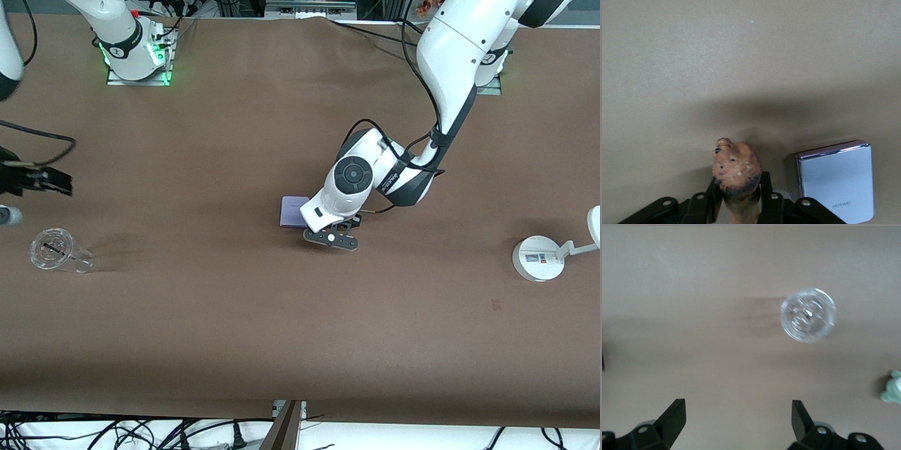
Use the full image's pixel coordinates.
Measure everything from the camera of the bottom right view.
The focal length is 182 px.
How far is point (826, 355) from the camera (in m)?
0.501
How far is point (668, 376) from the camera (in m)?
0.519
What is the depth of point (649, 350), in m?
0.497
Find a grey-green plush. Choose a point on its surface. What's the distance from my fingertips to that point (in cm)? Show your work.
Where the fingertips would meet: at (740, 404), depth ≈ 16.4 cm
Grey-green plush: at (892, 387), depth ≈ 48.7 cm
Ahead = object depth - fingertip depth = 48.7 - 16.4 = 32.3 cm
Right of the fingertips ≈ 39.2 cm
Down from the fingertips ≈ 7.2 cm
Distance = √(ahead² + right² + down²) = √(32.3² + 39.2² + 7.2²) = 51.3 cm
